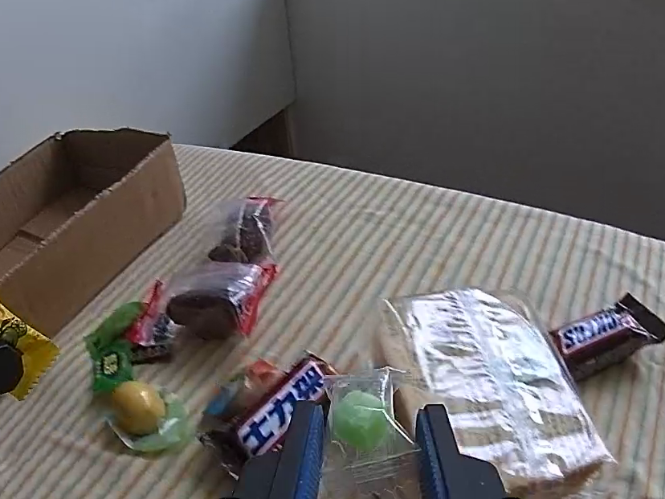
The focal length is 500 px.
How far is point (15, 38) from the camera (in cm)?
35.4
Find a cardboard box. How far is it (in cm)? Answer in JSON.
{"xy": [99, 177], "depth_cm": 38.7}
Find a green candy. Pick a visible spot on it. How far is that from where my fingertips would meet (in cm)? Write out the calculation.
Where the fingertips would meet: pixel (369, 434), depth ≈ 12.9 cm
Green candy: pixel (358, 420), depth ≈ 11.4 cm
Ahead = object depth - fingertip depth = 11.4 - 12.9 = -1.5 cm
Right of the fingertips ≈ -0.3 cm
Down from the fingertips ≈ -0.8 cm
Total distance = √(ahead² + right² + down²) = √((-1.5)² + (-0.3)² + (-0.8)²) = 1.7 cm
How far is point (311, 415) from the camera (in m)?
0.109
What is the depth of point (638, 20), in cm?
49.6
